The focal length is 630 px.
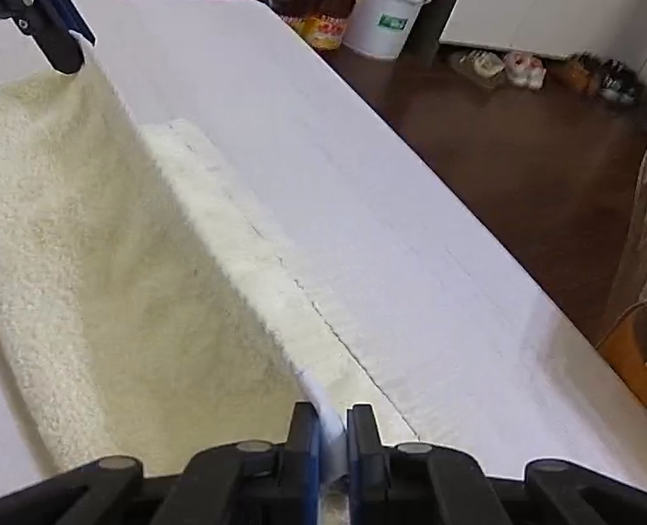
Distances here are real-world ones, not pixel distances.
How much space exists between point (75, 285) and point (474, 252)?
0.241 meters

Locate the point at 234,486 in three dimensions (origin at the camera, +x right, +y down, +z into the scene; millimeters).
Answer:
(-13, 32, 84)

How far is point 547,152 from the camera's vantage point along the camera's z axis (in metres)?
2.147

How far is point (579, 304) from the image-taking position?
154.3cm

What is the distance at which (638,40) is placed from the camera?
9.350ft

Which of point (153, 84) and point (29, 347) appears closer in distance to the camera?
point (29, 347)

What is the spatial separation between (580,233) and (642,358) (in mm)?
1604

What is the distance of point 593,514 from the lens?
0.071 m

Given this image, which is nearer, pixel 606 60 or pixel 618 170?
pixel 618 170

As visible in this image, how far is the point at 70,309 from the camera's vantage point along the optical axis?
0.233 metres

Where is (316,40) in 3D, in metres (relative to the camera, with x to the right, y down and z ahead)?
(-0.022, -0.743, 2.015)

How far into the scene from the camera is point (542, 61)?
105.27 inches

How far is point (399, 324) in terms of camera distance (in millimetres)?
315

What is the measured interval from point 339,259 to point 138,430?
6.62 inches

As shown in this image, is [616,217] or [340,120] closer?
[340,120]

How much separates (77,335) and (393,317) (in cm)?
15.9

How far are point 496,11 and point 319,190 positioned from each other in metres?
2.219

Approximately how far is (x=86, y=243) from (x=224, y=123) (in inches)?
6.92

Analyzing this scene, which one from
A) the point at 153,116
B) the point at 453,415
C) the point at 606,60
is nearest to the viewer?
the point at 453,415

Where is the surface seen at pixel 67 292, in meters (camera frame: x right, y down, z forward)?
(-0.103, 0.012, 0.238)

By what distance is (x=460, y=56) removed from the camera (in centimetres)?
233.4

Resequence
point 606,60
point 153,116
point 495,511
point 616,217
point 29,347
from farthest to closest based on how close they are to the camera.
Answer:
point 606,60 > point 616,217 > point 153,116 > point 29,347 > point 495,511

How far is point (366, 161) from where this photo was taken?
41.9 centimetres
